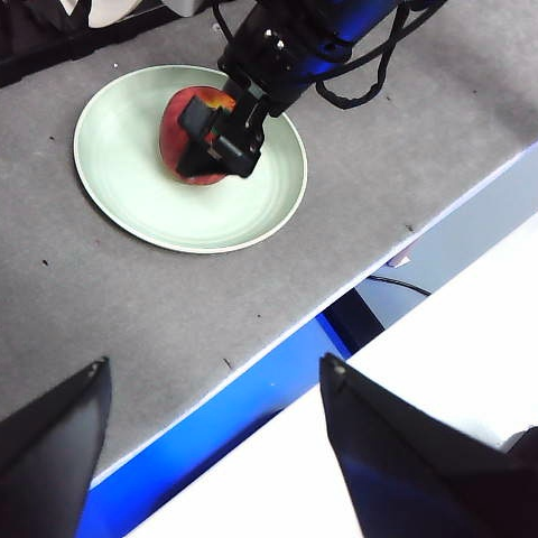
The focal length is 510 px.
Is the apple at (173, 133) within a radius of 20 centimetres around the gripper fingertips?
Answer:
No.
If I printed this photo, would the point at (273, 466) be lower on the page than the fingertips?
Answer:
Yes.
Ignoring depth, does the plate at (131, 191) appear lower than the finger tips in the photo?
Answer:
No.
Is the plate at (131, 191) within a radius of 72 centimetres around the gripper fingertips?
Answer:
Yes.
